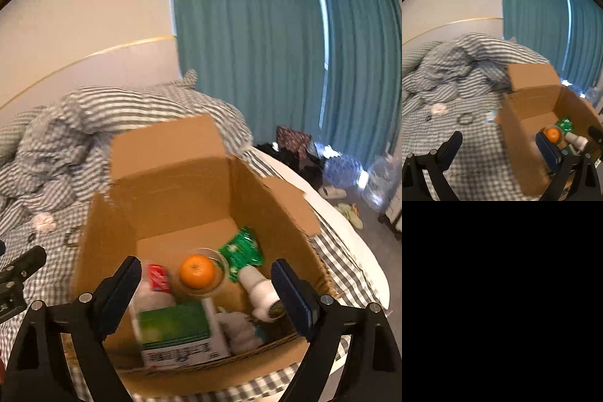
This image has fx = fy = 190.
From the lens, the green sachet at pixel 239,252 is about 11.5 in away.
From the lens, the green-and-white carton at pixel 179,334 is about 6.6 in away.
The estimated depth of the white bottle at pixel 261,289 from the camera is 8.0 in.
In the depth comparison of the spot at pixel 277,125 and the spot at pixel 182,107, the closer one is the spot at pixel 182,107.
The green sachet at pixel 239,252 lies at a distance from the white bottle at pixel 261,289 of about 3.7 in.
